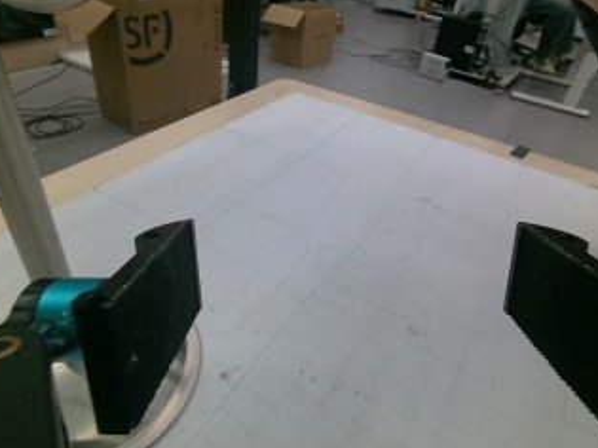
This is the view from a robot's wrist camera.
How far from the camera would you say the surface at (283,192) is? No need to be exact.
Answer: 46 centimeters
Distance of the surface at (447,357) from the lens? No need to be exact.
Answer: 30 centimeters
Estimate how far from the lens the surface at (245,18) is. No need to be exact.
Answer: 139 centimeters
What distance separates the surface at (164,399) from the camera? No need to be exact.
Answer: 26 centimeters
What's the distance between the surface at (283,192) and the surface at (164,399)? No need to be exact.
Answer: 26 centimeters
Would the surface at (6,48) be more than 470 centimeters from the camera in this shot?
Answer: No
